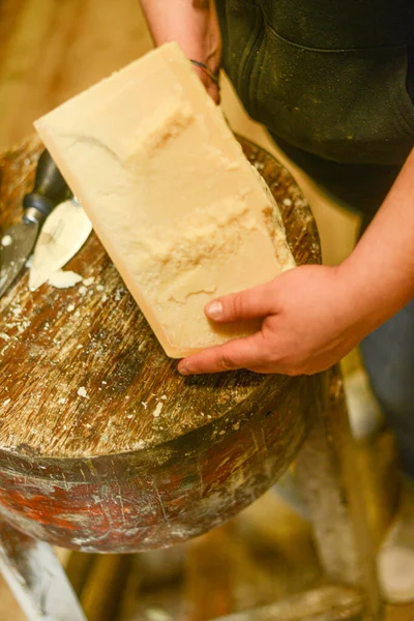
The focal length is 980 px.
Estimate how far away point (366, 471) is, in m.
1.38
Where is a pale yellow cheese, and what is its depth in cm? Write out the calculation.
Pixel: (169, 196)
Endpoints: (113, 75), (237, 335)
Apparent size = sqrt((237 - 113)^2 + (335 - 75)^2) = 288 px
Physical size ≈ 24.2 cm
Depth = focal length * physical size / apparent size = 980 * 24.2 / 288 = 82.3 cm
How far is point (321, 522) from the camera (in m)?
1.12
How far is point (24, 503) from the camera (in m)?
0.87
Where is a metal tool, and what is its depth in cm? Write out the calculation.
Pixel: (59, 241)
Endpoints: (31, 290), (80, 204)
Apparent size = sqrt((80 - 31)^2 + (290 - 204)^2) = 99 px
Physical size ≈ 9.8 cm
Depth = focal length * physical size / apparent size = 980 * 9.8 / 99 = 97.0 cm
